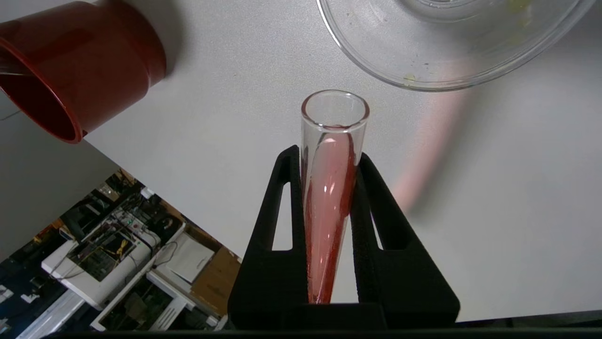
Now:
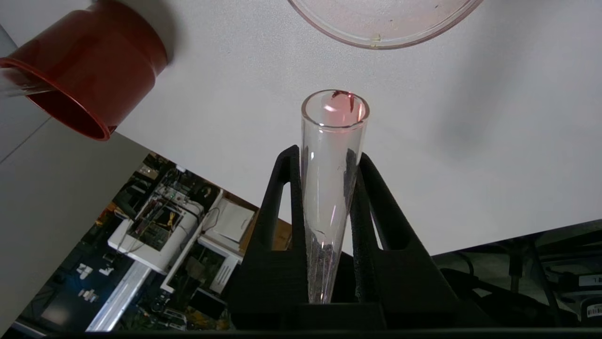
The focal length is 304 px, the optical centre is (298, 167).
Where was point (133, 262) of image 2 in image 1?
[66, 290]
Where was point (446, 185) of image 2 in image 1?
[439, 250]
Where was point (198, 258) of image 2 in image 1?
[141, 295]
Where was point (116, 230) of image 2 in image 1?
[56, 250]
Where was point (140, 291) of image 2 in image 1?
[64, 326]
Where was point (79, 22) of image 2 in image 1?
[79, 14]
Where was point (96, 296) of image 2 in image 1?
[8, 327]
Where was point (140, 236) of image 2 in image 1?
[82, 262]
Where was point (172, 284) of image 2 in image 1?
[105, 322]
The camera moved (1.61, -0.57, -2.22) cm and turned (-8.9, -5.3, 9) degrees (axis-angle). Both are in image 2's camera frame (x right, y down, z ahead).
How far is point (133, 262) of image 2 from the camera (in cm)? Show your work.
Match in image 1: (66, 290)
Lens distortion: small
Corrected for the turn = (66, 290) rotated by (8.9, 5.3, -9) degrees = (134, 261)
Parallax in x = 134 − 133 = 1 px, too small to triangulate
Depth by eye ≈ 301.7 cm
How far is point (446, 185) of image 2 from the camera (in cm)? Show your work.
Match in image 1: (439, 250)
Lens distortion: small
Corrected for the turn = (439, 250) rotated by (8.9, 5.3, -9) degrees = (479, 178)
Parallax in x = 479 − 446 = 33 px
Pixels from centre = 479 − 298 = 181 px
Depth = (focal length × move right − pixels from centre × move ahead) ÷ parallax = (304 × 1.61 − 181 × (-2.22)) ÷ 33 = (489.44 − (-401.82)) ÷ 33 = 891.26 ÷ 33 = 27.0 cm
